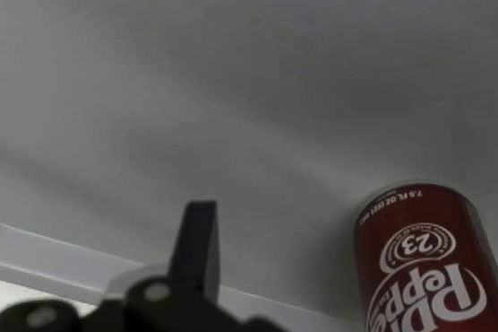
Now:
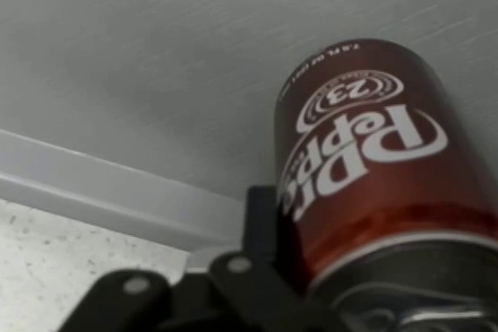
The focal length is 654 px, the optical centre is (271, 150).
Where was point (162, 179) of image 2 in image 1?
[244, 294]
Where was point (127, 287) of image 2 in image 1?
on the gripper
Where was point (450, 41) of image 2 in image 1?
[479, 211]
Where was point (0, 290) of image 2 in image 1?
out of view
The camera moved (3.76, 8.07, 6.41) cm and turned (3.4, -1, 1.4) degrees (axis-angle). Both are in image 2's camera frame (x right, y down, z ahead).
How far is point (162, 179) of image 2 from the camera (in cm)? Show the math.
Same point in image 1: (244, 294)
Lens distortion: small
Without the rotation = (244, 294) rotated by (-3.4, 1, -1.4) degrees = (259, 336)
Disparity in y = 336 − 179 = 157 px
Pixels from centre = 336 − 150 = 186 px
Depth = (focal length × move down − pixels from centre × move ahead) / disparity = (654 × 8.07 − 186 × 6.41) / 157 = (5277.78 − 1192.26) / 157 = 4085.52 / 157 = 26.0 cm
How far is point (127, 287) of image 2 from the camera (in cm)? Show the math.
Same point in image 1: it moves with the camera, so can't triangulate
Depth by eye ≈ 11.6 cm
